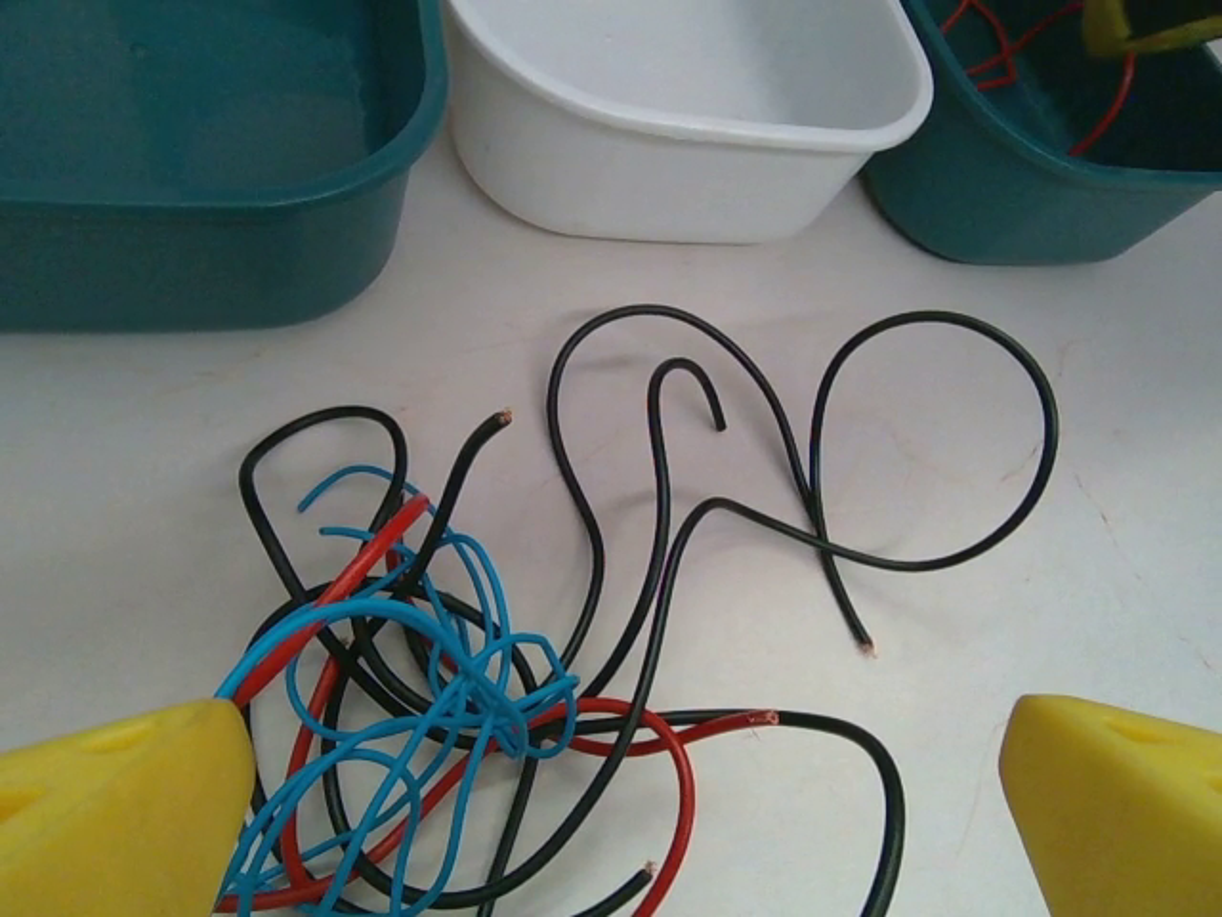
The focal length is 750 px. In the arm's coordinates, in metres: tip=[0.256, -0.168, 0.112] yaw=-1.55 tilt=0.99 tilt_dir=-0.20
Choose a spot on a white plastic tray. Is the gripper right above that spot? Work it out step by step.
White plastic tray: at (617, 119)
Going straight down, the gripper lands at: (497, 801)
Offset right in the picture ≈ 0.010 m
Offset up in the picture ≈ 0.159 m
Picture right, in the arm's axes = (cos(yaw), sin(yaw)) = (cos(-1.55), sin(-1.55)) = (0.021, -1.000)
Picture up, in the arm's axes = (-sin(yaw), cos(yaw)) = (1.000, 0.021)
Move = offset right × picture right + offset up × picture up = 0.010 × (0.021, -1.000) + 0.159 × (1.000, 0.021) = (0.159, -0.007) m
Target = tip + move = (0.256, -0.168) + (0.159, -0.007) = (0.415, -0.175) m
Length of the move = √(0.159² + (-0.007)²) = 0.159 m
Lined up (within 0.02 m)? 0.159 ≥ 0.02, so no
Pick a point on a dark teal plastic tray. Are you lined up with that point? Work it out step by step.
Dark teal plastic tray: at (205, 153)
Going straight down, the gripper lands at: (497, 801)
Offset right in the picture ≈ -0.103 m
Offset up in the picture ≈ 0.178 m
Picture right, in the arm's axes = (cos(yaw), sin(yaw)) = (cos(-1.55), sin(-1.55)) = (0.021, -1.000)
Picture up, in the arm's axes = (-sin(yaw), cos(yaw)) = (1.000, 0.021)
Move = offset right × picture right + offset up × picture up = -0.103 × (0.021, -1.000) + 0.178 × (1.000, 0.021) = (0.176, 0.107) m
Target = tip + move = (0.256, -0.168) + (0.176, 0.107) = (0.432, -0.061) m
Length of the move = √(0.176² + 0.107²) = 0.206 m
Lined up (within 0.02 m)? 0.206 ≥ 0.02, so no
